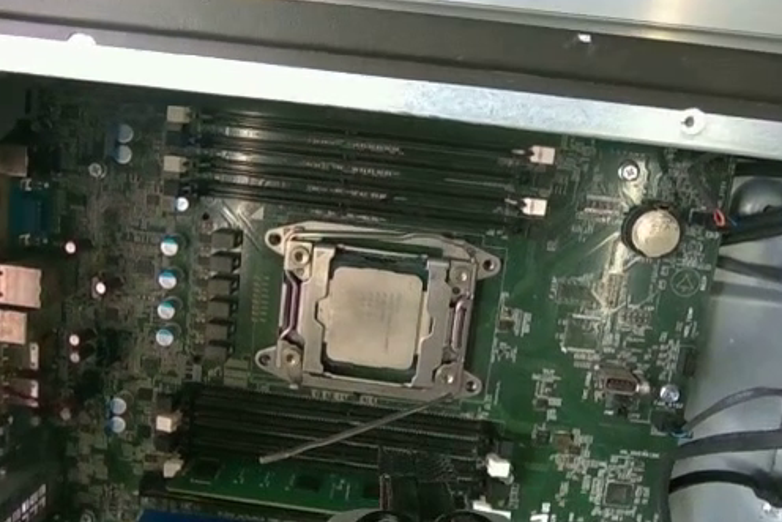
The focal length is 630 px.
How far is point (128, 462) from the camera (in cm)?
30.3
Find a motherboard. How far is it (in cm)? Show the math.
Pixel: (281, 275)
Edge pixels: (5, 345), (686, 392)
Span in the image = √((686 - 5)² + (392 - 345)²) = 683 px
Actual span ≈ 30.8 cm
Depth = focal length · actual span / span in the image = 630 · 30.8 / 683 = 28.4 cm
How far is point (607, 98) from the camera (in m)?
0.12
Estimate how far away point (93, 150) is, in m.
0.28
